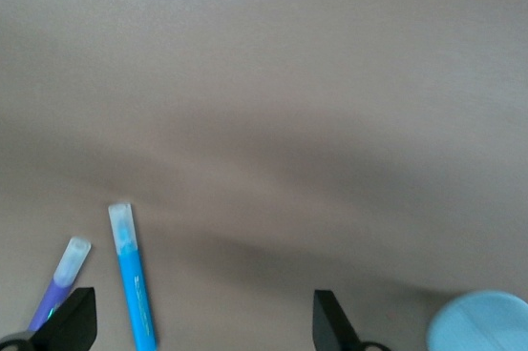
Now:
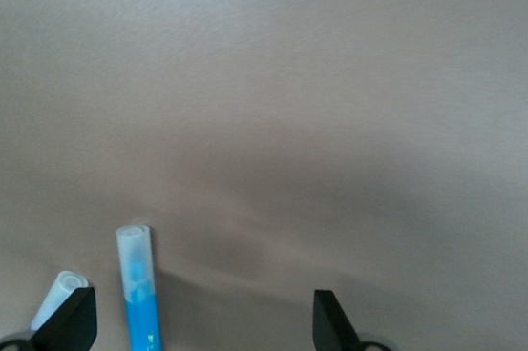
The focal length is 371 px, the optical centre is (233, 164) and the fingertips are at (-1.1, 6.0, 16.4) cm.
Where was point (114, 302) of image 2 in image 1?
[110, 257]
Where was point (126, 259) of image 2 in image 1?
[116, 227]
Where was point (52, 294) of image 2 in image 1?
[67, 254]
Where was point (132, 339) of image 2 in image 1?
[123, 281]
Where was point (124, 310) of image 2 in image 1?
[117, 261]
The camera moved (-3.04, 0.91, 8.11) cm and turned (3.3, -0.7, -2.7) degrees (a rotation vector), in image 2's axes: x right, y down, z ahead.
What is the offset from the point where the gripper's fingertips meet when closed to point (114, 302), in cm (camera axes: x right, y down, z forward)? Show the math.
Match in image 1: (110, 257)
Lens distortion: small
Corrected for the turn = (110, 257) rotated by (-3.3, 0.7, 2.7) degrees = (108, 274)
Shift in y = 274 - 302 = -28 px
Pixels from centre = 274 - 164 = 110 px
Depth = (focal length × move down - pixels from centre × move ahead) / shift = (371 × 0.91 - 110 × 8.11) / (-28) = (337.61 - 892.1) / (-28) = -554.49 / (-28) = 19.8 cm
Right of the camera = (x - centre x) × depth / focal length = (114 - 233) × 19.8 / 371 = -6.4 cm
Down from the camera = (y - centre y) × depth / focal length = (302 - 164) × 19.8 / 371 = 7.4 cm
Offset = (right, down, depth) - fingertips = (-6.4, 7.4, 19.8) - (-1.1, 6.0, 16.4) = (-5.3, 1.4, 3.4) cm
If I closed now, would that point be between the fingertips? no
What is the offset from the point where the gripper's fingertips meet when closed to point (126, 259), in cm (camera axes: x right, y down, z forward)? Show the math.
Match in image 1: (116, 227)
Lens distortion: small
Corrected for the turn = (116, 227) rotated by (-3.3, 0.7, 2.7) degrees = (116, 243)
Shift in y = 243 - 259 = -16 px
Pixels from centre = 243 - 164 = 79 px
Depth = (focal length × move down - pixels from centre × move ahead) / shift = (371 × 0.91 - 79 × 8.11) / (-16) = (337.61 - 640.69) / (-16) = -303.08 / (-16) = 18.9 cm
Right of the camera = (x - centre x) × depth / focal length = (126 - 233) × 18.9 / 371 = -5.5 cm
Down from the camera = (y - centre y) × depth / focal length = (259 - 164) × 18.9 / 371 = 4.8 cm
Offset = (right, down, depth) - fingertips = (-5.5, 4.8, 18.9) - (-1.1, 6.0, 16.4) = (-4.4, -1.2, 2.5) cm
If I closed now, would that point be between the fingertips? no
